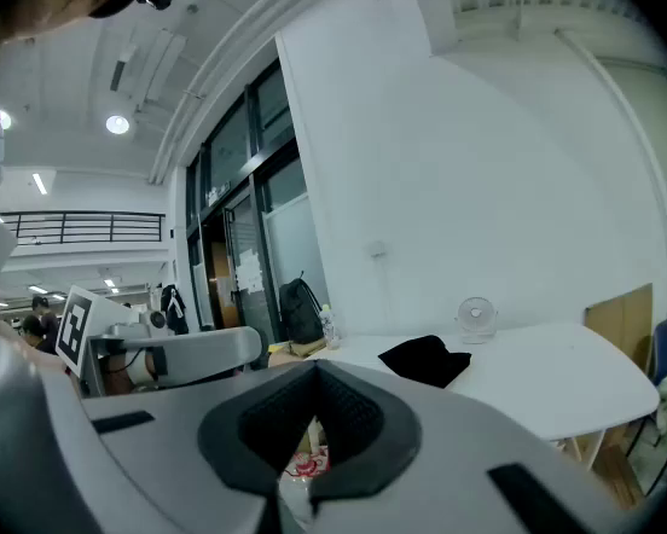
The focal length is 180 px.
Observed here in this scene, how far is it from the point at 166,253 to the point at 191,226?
126.5 centimetres

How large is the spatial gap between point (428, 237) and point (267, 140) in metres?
2.40

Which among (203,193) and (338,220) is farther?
(203,193)

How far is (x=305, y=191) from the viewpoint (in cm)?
178.1

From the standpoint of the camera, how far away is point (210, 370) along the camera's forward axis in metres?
0.09

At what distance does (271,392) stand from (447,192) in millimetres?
1089

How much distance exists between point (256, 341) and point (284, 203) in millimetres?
2054

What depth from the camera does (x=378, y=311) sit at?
104.6 centimetres

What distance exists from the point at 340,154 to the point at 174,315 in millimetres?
3838

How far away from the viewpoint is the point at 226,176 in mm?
2612

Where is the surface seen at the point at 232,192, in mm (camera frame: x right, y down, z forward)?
(-1429, -1079, 2291)

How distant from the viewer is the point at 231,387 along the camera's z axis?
6.8 centimetres

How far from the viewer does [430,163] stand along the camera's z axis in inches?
34.33

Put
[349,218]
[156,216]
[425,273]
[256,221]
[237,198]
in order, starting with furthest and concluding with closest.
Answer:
[156,216]
[237,198]
[256,221]
[349,218]
[425,273]

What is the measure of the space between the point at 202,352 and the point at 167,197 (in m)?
6.11

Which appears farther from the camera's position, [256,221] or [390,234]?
[256,221]

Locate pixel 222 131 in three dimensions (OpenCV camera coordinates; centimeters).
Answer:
(-218.0, -278.6, 282.1)

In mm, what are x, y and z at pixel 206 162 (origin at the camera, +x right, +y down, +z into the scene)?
(-2664, -2258, 3056)

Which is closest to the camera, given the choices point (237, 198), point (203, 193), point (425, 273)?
point (425, 273)

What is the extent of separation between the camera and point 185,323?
288.9 centimetres

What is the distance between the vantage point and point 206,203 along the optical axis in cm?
290.3

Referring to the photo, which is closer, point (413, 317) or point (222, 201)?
point (413, 317)

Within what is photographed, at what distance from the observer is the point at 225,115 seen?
274.3cm
